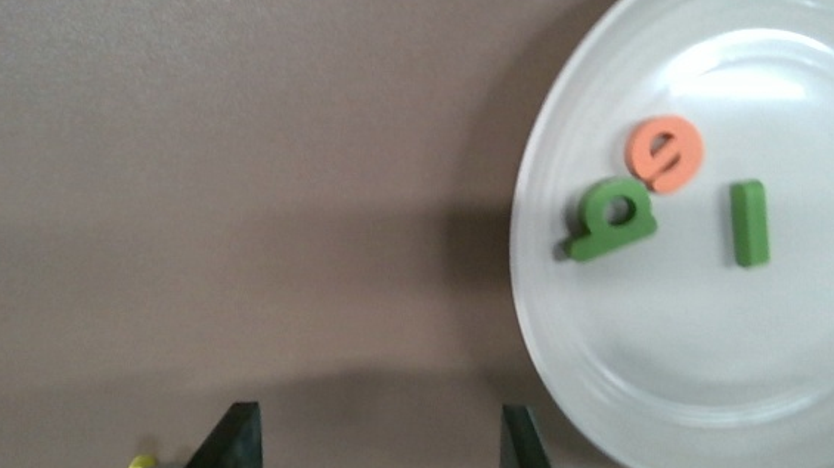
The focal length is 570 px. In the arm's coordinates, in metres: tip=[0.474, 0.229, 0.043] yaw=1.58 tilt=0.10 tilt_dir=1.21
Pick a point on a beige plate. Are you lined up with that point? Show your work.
Beige plate: pixel (772, 381)
Spot straight below the gripper: (378, 361)
Error right in the picture ≈ 0.157 m
Error up in the picture ≈ -0.015 m
Picture right, in the arm's axes = (cos(yaw), sin(yaw)) = (cos(1.58), sin(1.58)) = (-0.009, 1.000)
Picture up, in the arm's axes = (-sin(yaw), cos(yaw)) = (-1.000, -0.009)
Move = error right × picture right + error up × picture up = 0.157 × (-0.009, 1.000) + (-0.015) × (-1.000, -0.009) = (0.014, 0.157) m
Target = tip + move = (0.474, 0.229) + (0.014, 0.157) = (0.488, 0.386) m
Distance to move = √(0.014² + 0.157²) = 0.158 m
Lined up (within 0.02 m)? 0.158 ≥ 0.02, so no
